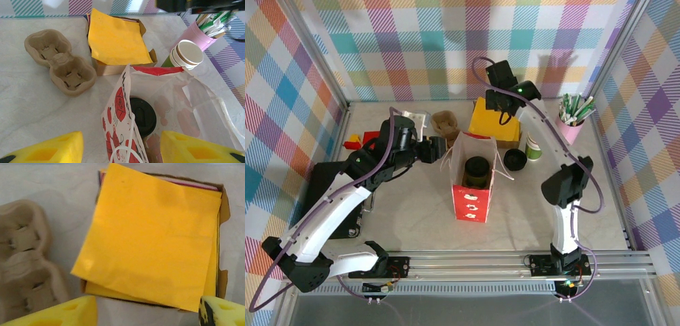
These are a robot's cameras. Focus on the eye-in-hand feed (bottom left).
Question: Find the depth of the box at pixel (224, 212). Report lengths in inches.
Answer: 13.8 in

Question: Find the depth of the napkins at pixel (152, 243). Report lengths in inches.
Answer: 13.4 in

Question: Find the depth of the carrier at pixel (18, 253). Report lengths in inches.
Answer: 12.4 in

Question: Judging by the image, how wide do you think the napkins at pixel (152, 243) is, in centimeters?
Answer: 21.3 cm

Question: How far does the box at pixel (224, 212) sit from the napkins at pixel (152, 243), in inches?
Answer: 5.2 in

